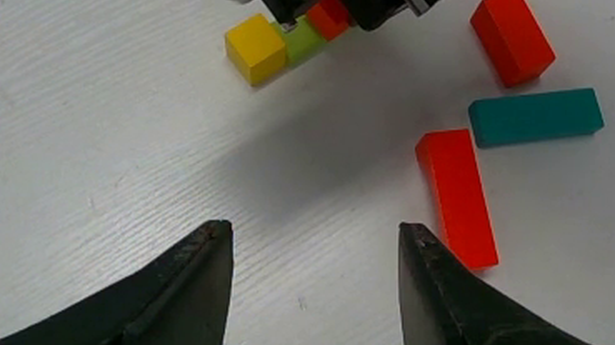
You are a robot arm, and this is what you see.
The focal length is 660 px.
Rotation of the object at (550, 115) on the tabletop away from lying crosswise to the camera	9 degrees
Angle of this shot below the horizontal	74 degrees
